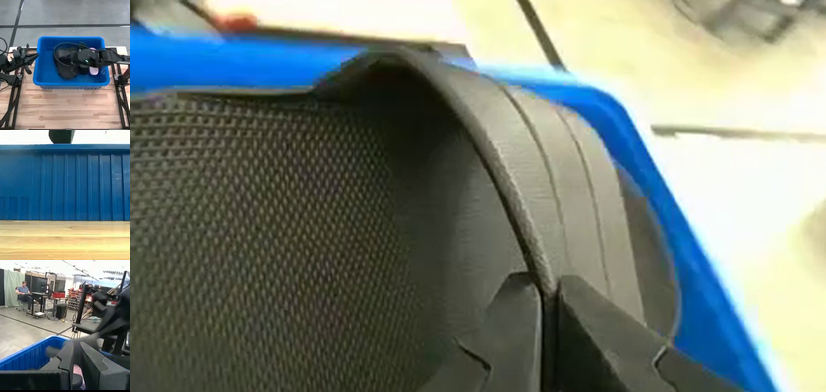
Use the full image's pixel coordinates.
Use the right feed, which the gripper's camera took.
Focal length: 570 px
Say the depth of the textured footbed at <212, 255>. 0.14 m.
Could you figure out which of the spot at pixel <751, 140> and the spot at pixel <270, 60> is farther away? The spot at pixel <751, 140>.
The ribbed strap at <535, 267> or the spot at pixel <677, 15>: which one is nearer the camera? The ribbed strap at <535, 267>.
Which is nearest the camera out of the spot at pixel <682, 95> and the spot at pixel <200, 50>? The spot at pixel <200, 50>.
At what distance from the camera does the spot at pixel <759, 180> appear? 2.50 m.
